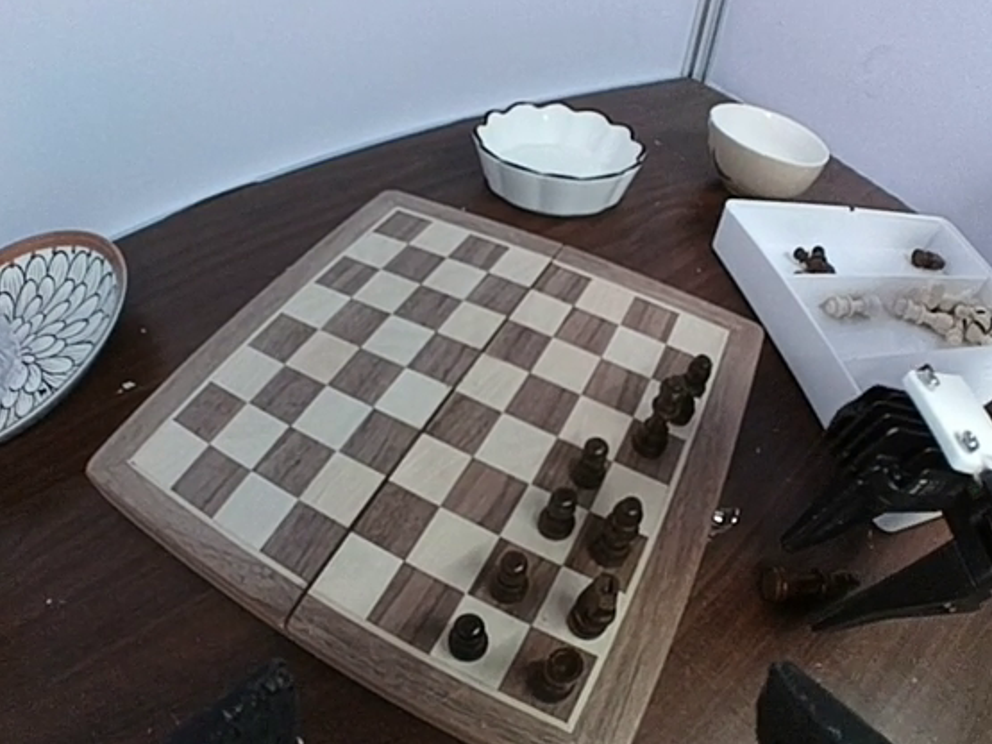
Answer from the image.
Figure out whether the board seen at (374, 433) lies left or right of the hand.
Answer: Left.
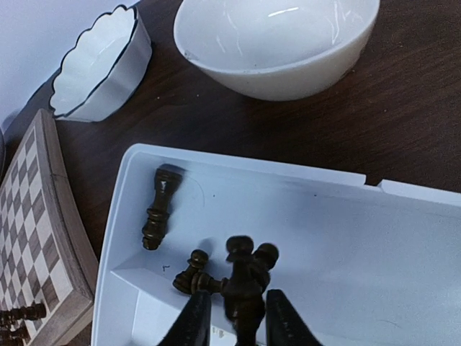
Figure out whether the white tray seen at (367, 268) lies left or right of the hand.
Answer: Right.
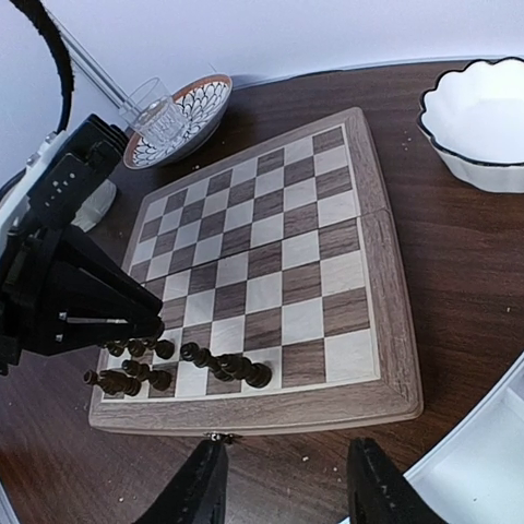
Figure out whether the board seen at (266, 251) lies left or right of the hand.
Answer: Left.
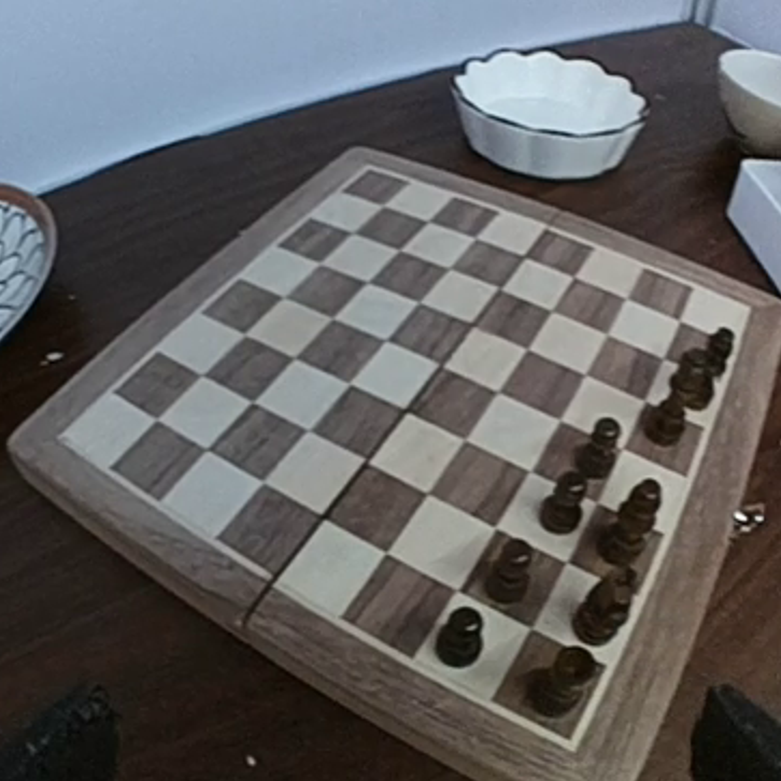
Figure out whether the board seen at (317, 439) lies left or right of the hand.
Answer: Left.
